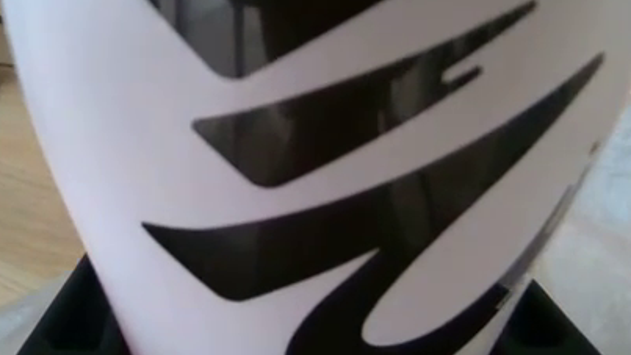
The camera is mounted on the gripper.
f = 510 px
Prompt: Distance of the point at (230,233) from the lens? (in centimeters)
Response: ~5.4cm.

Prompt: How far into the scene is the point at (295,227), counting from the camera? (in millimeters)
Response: ~54mm.

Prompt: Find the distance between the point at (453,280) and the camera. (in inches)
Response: ~2.4in.

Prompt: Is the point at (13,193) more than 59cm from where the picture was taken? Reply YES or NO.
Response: NO.

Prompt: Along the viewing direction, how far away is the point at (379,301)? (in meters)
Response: ~0.060m.

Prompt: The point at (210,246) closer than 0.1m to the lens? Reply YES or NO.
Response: YES.

